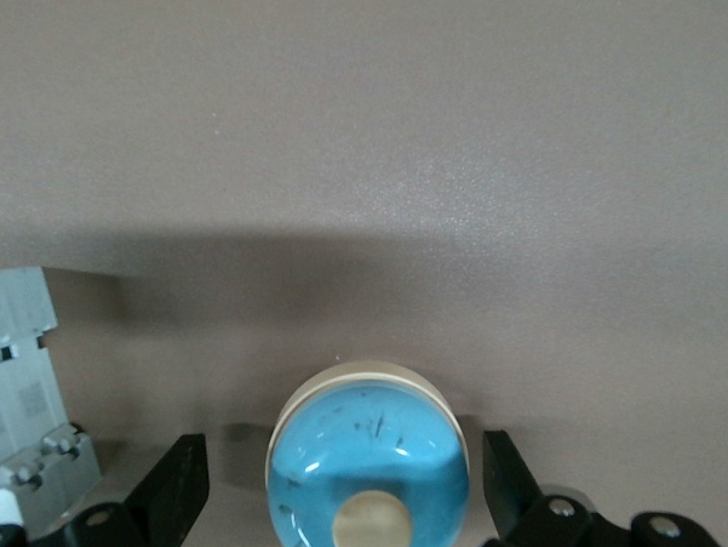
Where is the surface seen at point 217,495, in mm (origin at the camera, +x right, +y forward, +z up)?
(-48, 154, -73)

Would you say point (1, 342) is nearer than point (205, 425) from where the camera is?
Yes

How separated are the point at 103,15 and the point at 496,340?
159mm

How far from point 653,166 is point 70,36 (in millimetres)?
188

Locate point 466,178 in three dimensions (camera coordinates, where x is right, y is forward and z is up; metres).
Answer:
(0.033, 0.149, 0.030)

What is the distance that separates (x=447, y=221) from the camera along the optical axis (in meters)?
0.15

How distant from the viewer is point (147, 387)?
15.1 cm

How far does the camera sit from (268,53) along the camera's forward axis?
145mm

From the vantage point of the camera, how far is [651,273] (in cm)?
15.3

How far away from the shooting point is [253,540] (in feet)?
0.51

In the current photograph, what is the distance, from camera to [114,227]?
14.7cm

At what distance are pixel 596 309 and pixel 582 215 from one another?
3.2 cm

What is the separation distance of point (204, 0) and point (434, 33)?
72 millimetres

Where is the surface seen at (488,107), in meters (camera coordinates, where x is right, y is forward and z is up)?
(0.040, 0.148, 0.053)

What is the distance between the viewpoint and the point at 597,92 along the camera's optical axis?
148 mm

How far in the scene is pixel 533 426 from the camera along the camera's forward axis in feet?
0.51

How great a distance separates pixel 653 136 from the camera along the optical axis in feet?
0.49

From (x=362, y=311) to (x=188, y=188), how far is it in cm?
6.7

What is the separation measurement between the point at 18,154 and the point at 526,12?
0.16 m

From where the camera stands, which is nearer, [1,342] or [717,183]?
[1,342]
